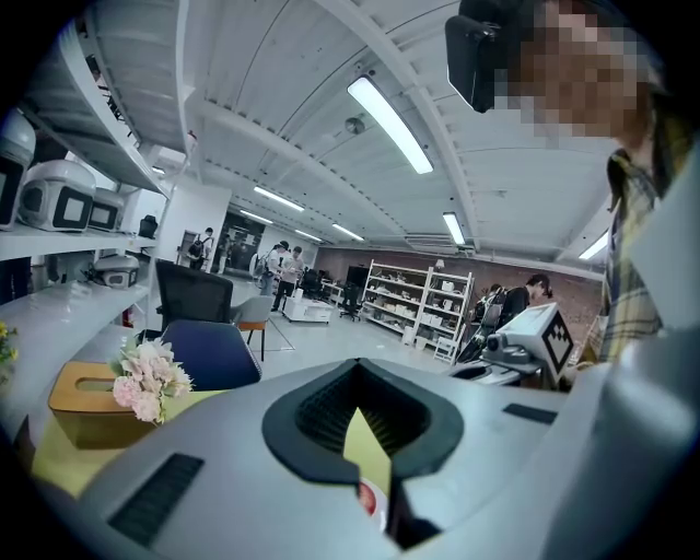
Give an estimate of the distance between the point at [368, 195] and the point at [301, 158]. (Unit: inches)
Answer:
The distance is about 60.2 in.
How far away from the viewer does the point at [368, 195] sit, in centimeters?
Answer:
Maybe 325.6 cm.
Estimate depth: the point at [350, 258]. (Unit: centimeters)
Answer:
Approximately 542.5 cm.
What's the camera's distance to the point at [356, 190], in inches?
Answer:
The camera is 124.1 in from the point at [356, 190].
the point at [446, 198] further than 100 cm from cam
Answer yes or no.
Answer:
Yes
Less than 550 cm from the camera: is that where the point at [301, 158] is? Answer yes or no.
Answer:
Yes
